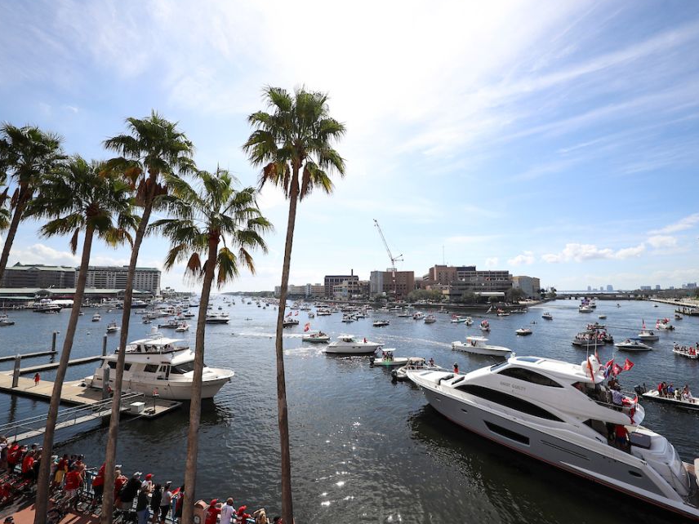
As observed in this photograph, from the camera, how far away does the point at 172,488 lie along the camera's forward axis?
19.8 metres

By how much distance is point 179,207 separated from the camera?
12.9 metres

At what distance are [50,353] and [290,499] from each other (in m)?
65.1

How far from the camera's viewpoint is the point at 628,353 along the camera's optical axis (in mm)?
57798

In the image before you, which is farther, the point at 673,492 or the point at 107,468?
the point at 673,492

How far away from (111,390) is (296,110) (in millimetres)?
31121

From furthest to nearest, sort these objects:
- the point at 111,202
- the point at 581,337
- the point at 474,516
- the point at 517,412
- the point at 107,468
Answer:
the point at 581,337 → the point at 517,412 → the point at 474,516 → the point at 111,202 → the point at 107,468

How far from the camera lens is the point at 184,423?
28.5 metres

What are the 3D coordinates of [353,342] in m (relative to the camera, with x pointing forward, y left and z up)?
(60.93, -0.99, -13.15)

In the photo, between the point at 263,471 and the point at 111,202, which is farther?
the point at 263,471

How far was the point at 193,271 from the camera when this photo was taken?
42.6ft

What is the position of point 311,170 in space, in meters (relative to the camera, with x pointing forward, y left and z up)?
(11.97, 1.13, 2.84)

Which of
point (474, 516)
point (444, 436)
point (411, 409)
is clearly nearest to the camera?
point (474, 516)

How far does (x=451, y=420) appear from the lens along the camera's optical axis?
87.4ft

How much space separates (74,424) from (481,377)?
26992 millimetres

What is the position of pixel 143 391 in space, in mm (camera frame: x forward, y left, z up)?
(32560, 17075, -10905)

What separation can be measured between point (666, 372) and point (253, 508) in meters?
50.7

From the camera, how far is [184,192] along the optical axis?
41.4 feet

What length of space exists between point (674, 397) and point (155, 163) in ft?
143

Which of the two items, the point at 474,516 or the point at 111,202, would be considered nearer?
the point at 111,202

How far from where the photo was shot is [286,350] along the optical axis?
64564 mm

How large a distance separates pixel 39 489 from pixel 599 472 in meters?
23.3

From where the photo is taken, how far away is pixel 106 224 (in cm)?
1427
